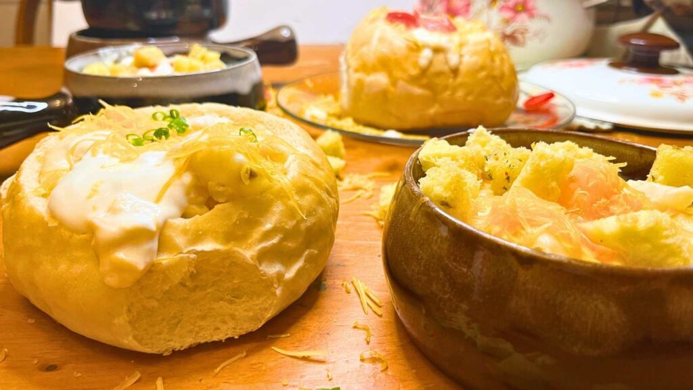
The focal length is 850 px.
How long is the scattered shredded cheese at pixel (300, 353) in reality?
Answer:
2.4 centimeters
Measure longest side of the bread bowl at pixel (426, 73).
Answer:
12.2 centimeters
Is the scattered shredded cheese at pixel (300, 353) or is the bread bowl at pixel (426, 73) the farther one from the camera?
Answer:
the bread bowl
